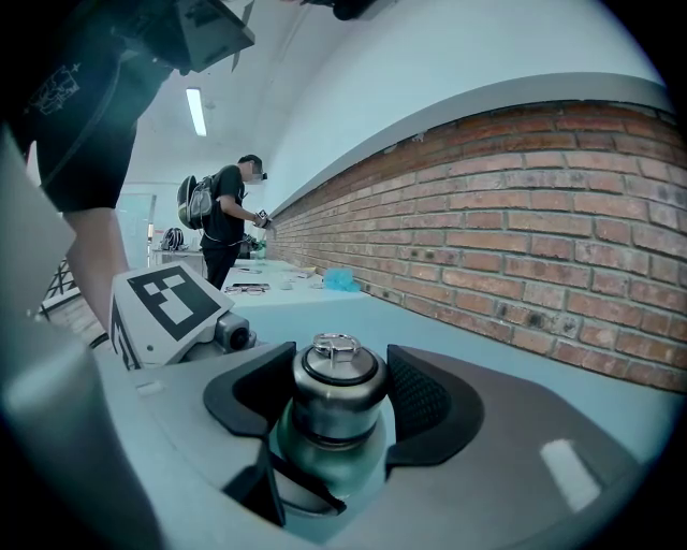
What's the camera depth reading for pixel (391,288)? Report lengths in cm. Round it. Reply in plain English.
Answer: Pixel (391,288) appears at a camera distance of 62 centimeters.
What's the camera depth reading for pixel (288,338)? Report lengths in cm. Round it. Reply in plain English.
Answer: Pixel (288,338) appears at a camera distance of 32 centimeters.
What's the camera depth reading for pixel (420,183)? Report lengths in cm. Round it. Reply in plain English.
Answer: Pixel (420,183) appears at a camera distance of 50 centimeters.
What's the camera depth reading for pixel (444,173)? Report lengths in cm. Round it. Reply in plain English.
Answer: Pixel (444,173) appears at a camera distance of 42 centimeters.
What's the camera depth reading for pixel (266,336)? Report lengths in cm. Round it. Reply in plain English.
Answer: Pixel (266,336) appears at a camera distance of 32 centimeters.
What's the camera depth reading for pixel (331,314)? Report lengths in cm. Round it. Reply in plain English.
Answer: Pixel (331,314) appears at a camera distance of 48 centimeters.
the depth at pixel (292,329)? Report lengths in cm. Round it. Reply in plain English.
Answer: Pixel (292,329) appears at a camera distance of 36 centimeters.
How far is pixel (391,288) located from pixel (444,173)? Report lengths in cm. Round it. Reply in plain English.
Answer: In the real scene, pixel (391,288) and pixel (444,173) are separated by 45 centimeters, point to point.
